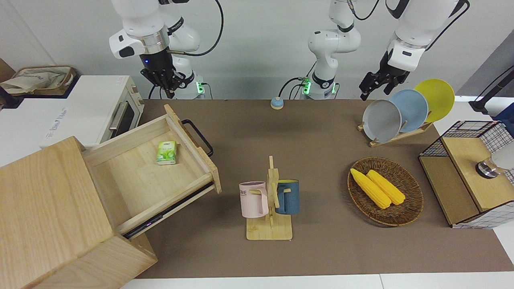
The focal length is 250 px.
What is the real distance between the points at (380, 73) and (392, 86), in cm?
10.8
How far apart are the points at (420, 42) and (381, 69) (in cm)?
11.7
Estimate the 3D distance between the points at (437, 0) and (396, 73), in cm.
19.3
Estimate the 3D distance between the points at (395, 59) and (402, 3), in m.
0.128
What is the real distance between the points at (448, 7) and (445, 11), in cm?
1.0
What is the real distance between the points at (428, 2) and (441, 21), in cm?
5.6
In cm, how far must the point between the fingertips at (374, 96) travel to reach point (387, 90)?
4.7
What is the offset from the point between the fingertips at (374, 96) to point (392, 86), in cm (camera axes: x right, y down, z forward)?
4.8, -2.7, -2.3
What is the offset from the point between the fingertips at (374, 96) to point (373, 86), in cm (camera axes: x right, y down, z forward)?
-3.3, -1.6, -6.6
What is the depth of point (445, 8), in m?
0.524
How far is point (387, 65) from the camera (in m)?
0.675
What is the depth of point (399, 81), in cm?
76.8
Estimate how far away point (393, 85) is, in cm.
77.3
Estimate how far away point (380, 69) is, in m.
0.702
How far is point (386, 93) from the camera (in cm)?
80.5
